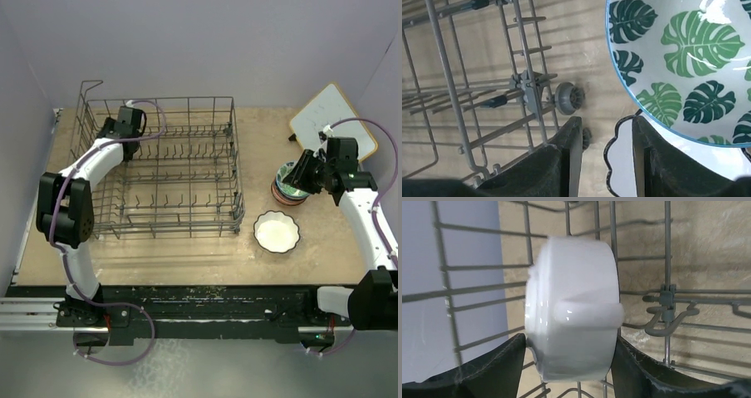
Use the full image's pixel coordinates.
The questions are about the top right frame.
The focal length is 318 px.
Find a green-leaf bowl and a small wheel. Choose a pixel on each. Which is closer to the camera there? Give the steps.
Green-leaf bowl: pixel (732, 18), depth ≈ 18.7 cm
Small wheel: pixel (565, 98), depth ≈ 33.4 cm
Depths: 18.7 < 33.4
Closer to the camera: green-leaf bowl
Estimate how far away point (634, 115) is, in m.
0.283
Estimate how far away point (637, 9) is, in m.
0.188
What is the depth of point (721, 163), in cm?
29.2
